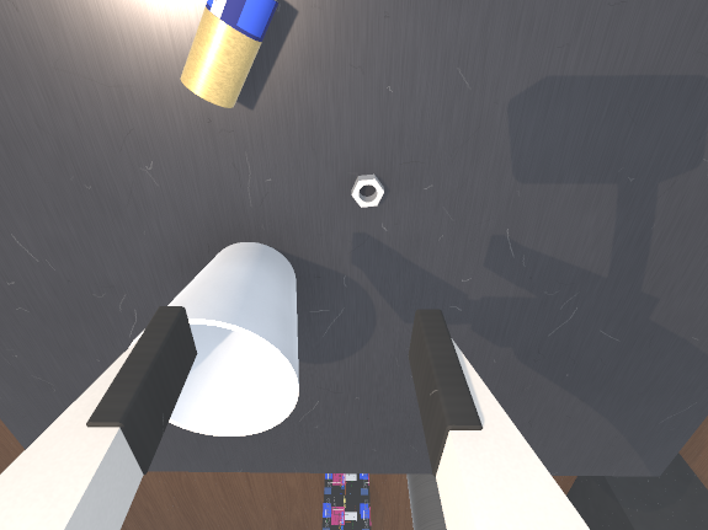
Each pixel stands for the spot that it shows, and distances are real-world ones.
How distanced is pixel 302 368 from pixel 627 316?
0.24 metres

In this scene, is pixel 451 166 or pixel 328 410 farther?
pixel 328 410

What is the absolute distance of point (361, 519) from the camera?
5.520 feet

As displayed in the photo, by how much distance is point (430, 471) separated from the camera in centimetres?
37.8

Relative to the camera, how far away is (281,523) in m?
2.16

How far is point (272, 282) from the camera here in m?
0.21

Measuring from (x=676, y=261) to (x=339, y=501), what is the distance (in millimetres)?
1879

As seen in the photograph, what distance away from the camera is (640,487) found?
5.397 feet

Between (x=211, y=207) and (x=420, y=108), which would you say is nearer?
(x=420, y=108)

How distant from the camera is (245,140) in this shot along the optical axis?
20.5cm

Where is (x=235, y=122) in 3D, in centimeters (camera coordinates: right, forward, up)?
(-6.4, 19.9, 7.6)

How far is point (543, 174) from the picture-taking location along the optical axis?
217 millimetres

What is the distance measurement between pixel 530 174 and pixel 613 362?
180 mm

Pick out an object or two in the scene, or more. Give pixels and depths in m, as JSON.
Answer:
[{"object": "nut", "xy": [370, 199], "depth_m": 0.218}, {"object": "cup", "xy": [230, 360], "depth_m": 0.231}, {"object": "battery", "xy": [228, 38], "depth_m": 0.157}]

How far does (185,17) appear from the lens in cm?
17.4

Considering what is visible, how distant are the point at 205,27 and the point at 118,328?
222mm

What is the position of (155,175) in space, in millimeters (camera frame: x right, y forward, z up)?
(-115, 214, 52)

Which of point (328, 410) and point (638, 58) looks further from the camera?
point (328, 410)
